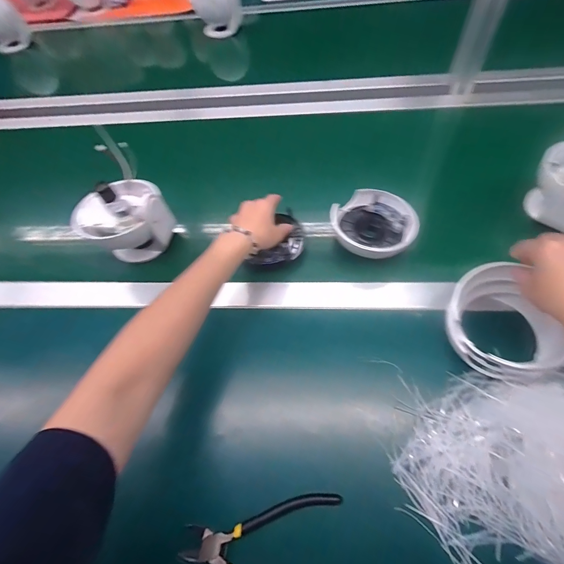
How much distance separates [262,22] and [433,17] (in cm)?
50.3

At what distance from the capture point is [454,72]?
1.942 feet

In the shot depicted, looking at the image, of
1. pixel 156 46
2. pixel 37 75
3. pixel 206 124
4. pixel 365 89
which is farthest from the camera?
pixel 156 46

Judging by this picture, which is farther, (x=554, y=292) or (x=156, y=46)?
(x=156, y=46)

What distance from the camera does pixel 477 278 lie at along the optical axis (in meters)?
0.35

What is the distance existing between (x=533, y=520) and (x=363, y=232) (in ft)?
1.20

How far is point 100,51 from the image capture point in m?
1.12

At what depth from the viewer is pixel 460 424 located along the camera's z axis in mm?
323

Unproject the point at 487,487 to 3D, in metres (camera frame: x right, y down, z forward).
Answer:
(0.202, 0.201, 0.296)

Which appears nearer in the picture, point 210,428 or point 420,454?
point 420,454

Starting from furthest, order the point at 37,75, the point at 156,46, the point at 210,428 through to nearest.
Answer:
the point at 156,46, the point at 37,75, the point at 210,428

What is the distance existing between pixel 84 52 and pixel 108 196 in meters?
1.04

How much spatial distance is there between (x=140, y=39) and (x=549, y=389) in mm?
1548

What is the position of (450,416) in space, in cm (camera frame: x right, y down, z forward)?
(18.5, 14.6, 33.1)

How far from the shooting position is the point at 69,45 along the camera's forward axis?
1.05 metres

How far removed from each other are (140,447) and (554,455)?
43.7 cm

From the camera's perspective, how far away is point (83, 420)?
24.8 cm

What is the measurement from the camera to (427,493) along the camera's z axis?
0.30 meters

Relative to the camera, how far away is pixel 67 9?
1.02m

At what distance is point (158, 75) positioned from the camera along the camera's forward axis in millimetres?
1299

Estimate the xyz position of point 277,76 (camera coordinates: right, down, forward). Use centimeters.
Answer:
(-1.0, -65.0, 97.1)

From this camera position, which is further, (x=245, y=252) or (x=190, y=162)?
(x=190, y=162)

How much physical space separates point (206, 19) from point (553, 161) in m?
0.89
